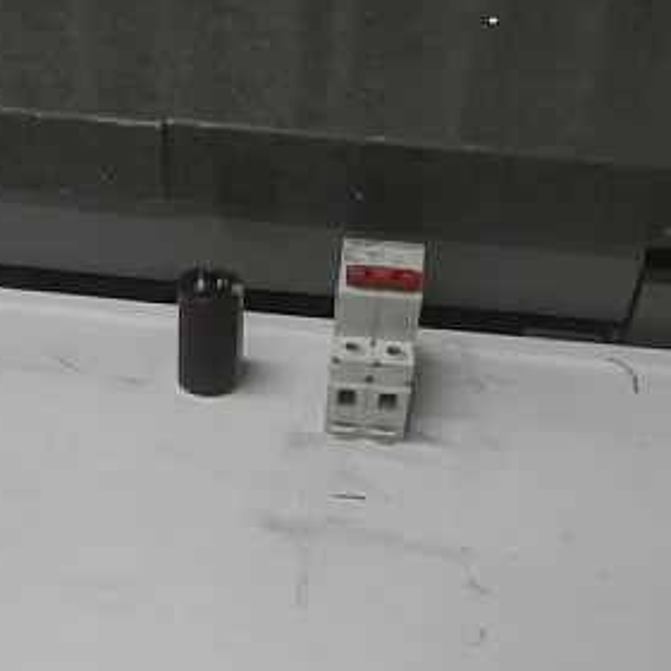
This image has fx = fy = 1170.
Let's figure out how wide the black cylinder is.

2.8 cm

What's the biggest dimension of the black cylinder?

5.7 cm

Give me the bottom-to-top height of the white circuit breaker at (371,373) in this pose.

7.3 cm

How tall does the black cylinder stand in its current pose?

5.3 cm

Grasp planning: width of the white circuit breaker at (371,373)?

3.3 cm

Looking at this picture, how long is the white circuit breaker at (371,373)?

8.4 cm

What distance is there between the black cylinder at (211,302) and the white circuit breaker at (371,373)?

7.7 cm

